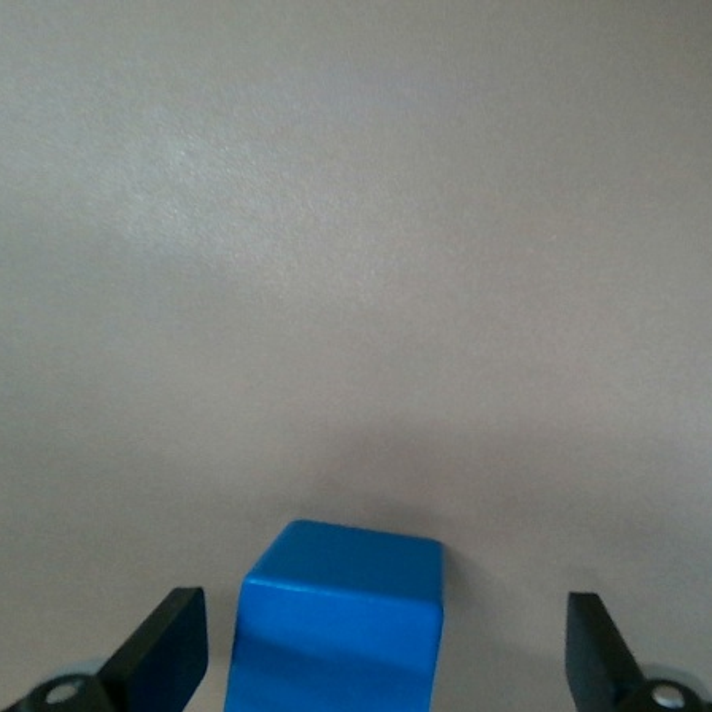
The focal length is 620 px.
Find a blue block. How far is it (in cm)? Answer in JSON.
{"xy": [339, 626], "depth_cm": 14.2}
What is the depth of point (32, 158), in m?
0.18
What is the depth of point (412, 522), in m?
0.19
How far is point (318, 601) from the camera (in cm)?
14.1
